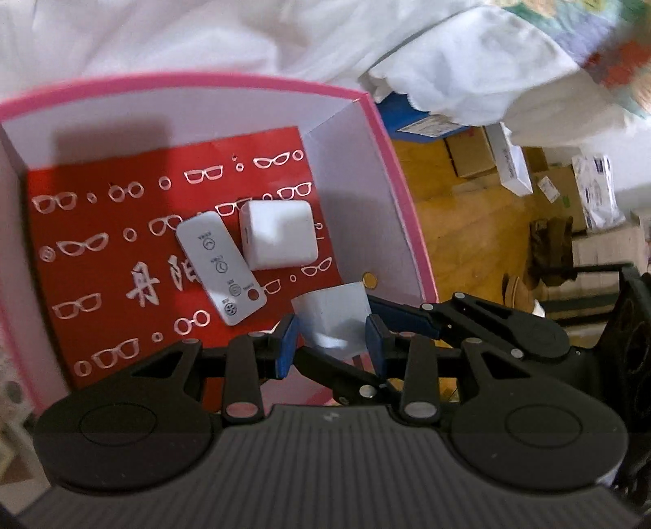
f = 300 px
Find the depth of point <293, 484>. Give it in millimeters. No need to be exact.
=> The camera sees point <293, 484> at a depth of 41 mm.
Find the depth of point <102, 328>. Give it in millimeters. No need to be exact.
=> The camera sees point <102, 328> at a depth of 147 mm.
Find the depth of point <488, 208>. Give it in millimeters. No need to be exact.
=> The camera sees point <488, 208> at a depth of 723 mm.
